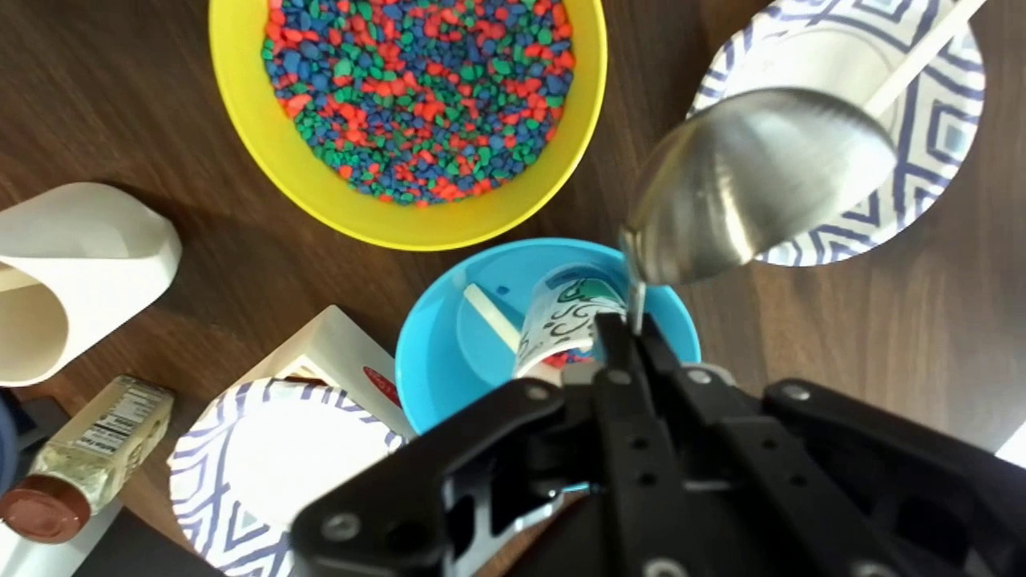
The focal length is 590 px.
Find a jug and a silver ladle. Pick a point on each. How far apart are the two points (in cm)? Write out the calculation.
Jug: pixel (113, 289), depth ≈ 29.1 cm
Silver ladle: pixel (757, 180), depth ≈ 12.7 cm
Offset across the image ≈ 25.3 cm
Depth offset = 29.1 - 12.7 = 16.4 cm
Total distance = √(offset across the image² + depth offset²) = √(25.3² + 16.4²) = 30.2 cm
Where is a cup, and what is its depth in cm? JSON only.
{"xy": [565, 320], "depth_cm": 29.1}
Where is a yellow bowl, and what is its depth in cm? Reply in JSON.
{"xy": [417, 228], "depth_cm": 30.9}
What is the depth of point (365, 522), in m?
0.09
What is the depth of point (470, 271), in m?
0.34
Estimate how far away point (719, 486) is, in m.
0.10
